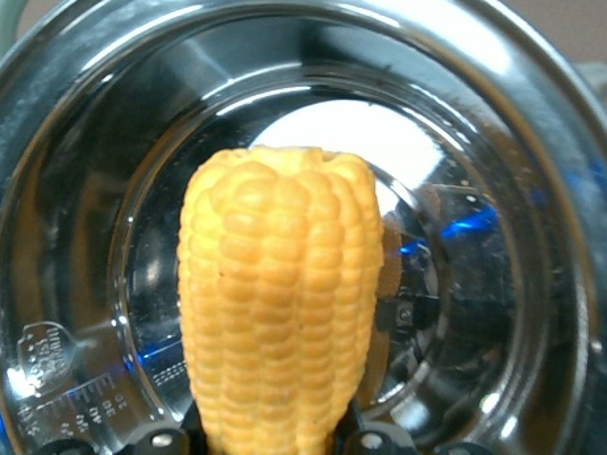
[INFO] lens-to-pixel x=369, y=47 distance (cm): 17.6
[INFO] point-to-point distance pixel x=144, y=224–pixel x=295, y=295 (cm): 13.1
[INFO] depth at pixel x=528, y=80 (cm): 13.7
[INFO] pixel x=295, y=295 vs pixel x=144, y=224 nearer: pixel x=295, y=295
